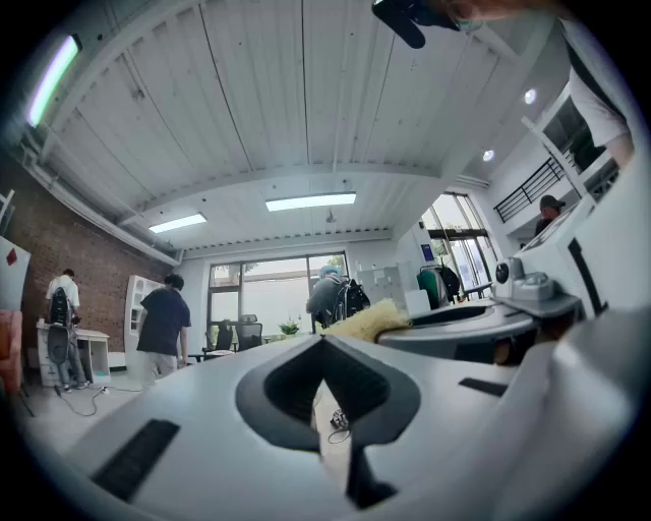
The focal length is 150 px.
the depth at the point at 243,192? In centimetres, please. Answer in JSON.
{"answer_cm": 204.6}
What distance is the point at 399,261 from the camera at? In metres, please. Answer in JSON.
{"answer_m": 3.513}
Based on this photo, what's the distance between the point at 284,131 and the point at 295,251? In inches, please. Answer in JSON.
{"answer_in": 100.5}
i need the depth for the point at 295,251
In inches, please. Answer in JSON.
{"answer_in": 141.0}
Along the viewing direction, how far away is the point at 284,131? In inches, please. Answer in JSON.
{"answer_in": 52.2}
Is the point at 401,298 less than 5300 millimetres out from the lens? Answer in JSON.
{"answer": true}
